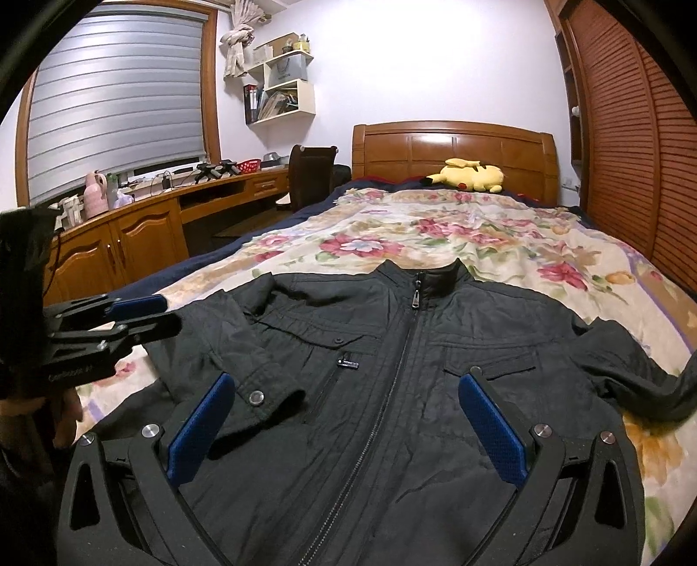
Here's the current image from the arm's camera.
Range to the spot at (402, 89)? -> 1438 mm
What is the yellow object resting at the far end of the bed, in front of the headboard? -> A Pikachu plush toy
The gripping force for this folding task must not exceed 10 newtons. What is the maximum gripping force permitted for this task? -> 10 newtons
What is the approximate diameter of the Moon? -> The Moon is approximately 3,474 kilometres in diameter.
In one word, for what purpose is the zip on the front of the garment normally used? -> Fastening
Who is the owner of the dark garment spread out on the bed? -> The owner of the garment cannot be determined from the photo.
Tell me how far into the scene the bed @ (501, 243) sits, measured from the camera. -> 651 mm
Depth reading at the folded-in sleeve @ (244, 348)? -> 292 mm
